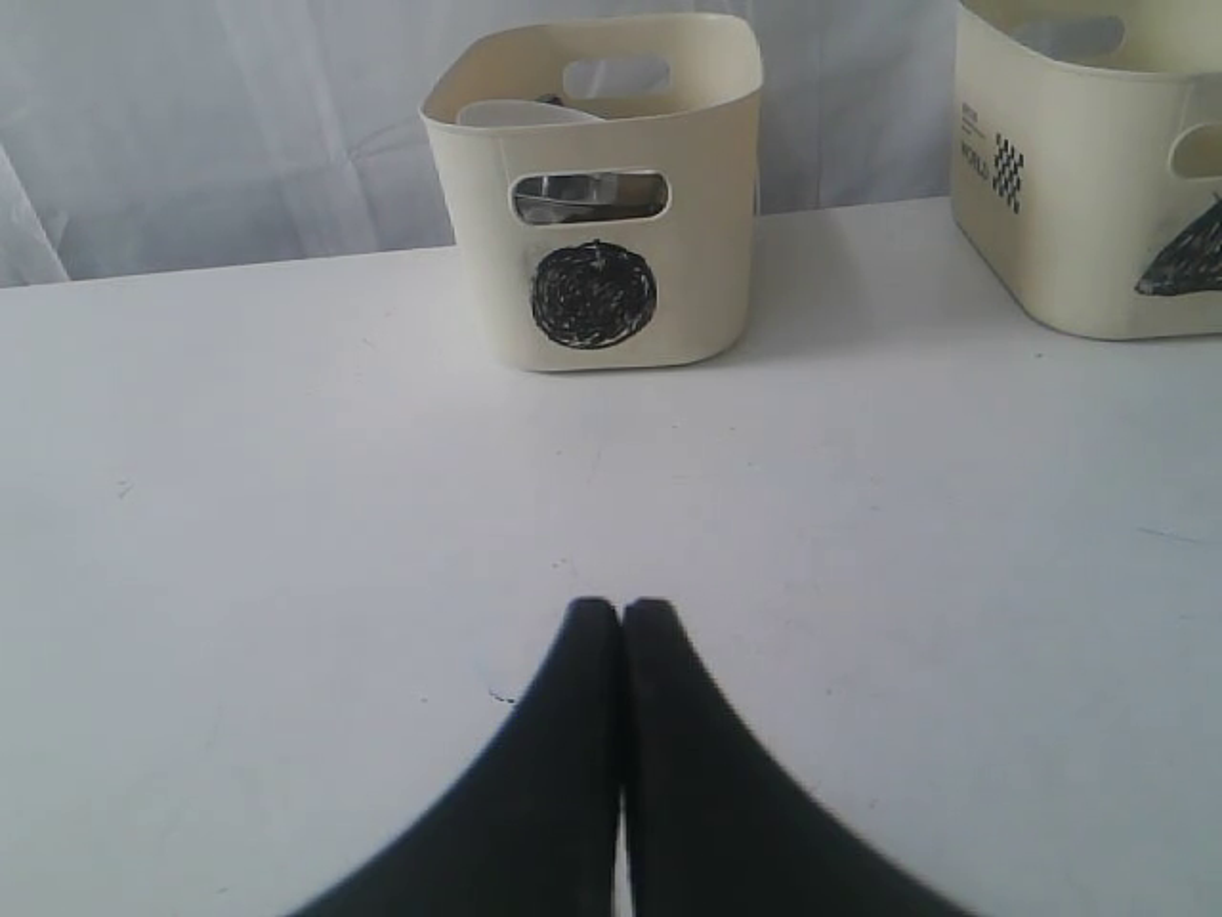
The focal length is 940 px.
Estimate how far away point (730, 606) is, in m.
0.364
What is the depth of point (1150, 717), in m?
0.304
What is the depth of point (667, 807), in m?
0.073
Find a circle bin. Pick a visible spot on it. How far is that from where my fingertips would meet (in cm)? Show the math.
Where the fingertips would meet: pixel (620, 666), depth ≈ 12.0 cm
Circle bin: pixel (613, 287), depth ≈ 49.1 cm
Ahead = object depth - fingertip depth = 49.1 - 12.0 = 37.1 cm
Right of the fingertips ≈ 0.2 cm
Down from the fingertips ≈ -9.9 cm
Total distance = √(ahead² + right² + down²) = √(37.1² + 0.2² + (-9.9)²) = 38.4 cm
